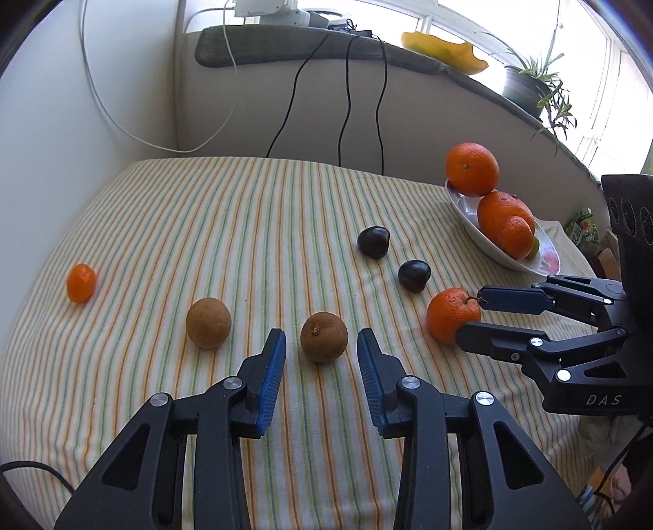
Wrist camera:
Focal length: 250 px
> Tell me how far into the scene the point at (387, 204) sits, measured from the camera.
Roughly 25.0 cm.
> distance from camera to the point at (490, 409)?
Roughly 5.5 cm.
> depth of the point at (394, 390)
Roughly 7.2 cm.
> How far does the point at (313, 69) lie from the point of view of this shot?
Roughly 30.1 cm.
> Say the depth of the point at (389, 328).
Roughly 15.1 cm.
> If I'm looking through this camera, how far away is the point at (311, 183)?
Roughly 24.8 cm.
